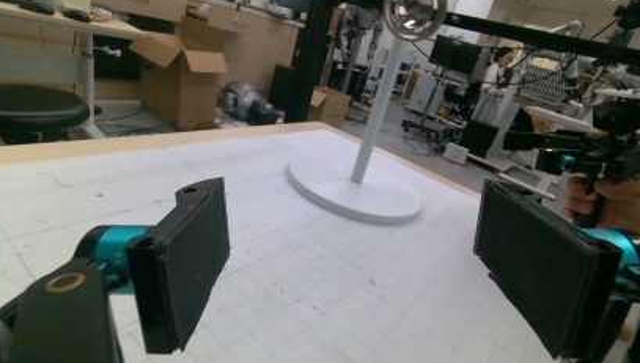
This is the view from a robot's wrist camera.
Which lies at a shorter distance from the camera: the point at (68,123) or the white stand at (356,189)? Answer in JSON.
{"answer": "white stand at (356,189)"}
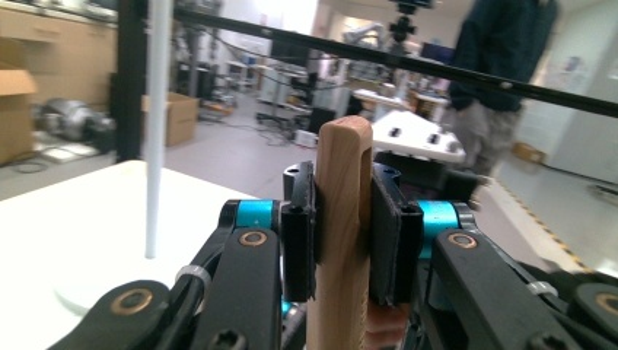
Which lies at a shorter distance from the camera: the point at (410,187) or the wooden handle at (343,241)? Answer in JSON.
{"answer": "wooden handle at (343,241)"}
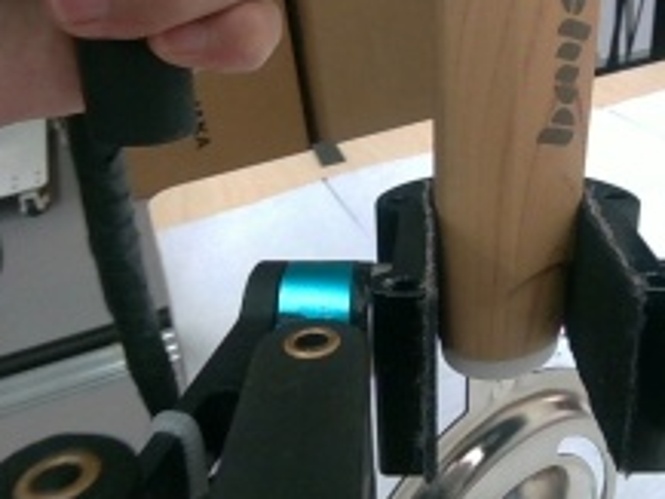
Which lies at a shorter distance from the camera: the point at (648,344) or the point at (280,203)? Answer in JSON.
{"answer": "point at (648,344)"}
